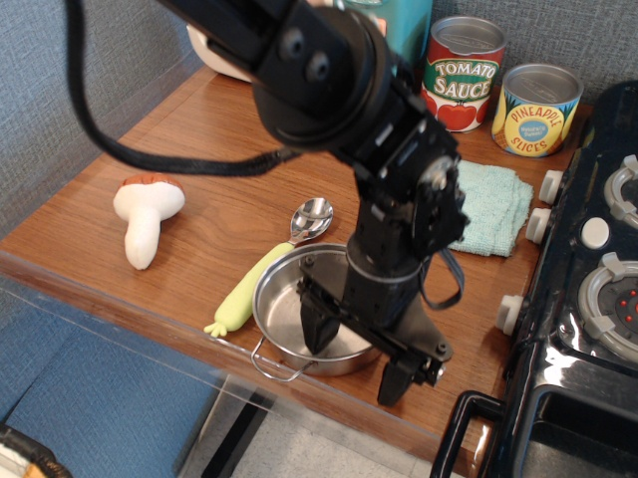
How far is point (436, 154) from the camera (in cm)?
24.5
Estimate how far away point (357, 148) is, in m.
0.221
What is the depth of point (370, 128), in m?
0.218
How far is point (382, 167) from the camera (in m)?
0.229
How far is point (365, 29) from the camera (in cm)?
19.6
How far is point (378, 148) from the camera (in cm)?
23.1
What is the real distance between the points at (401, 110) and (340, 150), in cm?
2.8
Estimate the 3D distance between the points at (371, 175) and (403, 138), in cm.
1.8
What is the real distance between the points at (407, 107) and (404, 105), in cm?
0.2
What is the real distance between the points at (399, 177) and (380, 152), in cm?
1.5
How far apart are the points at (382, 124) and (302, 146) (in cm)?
3.9
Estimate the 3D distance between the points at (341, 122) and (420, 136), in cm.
5.2
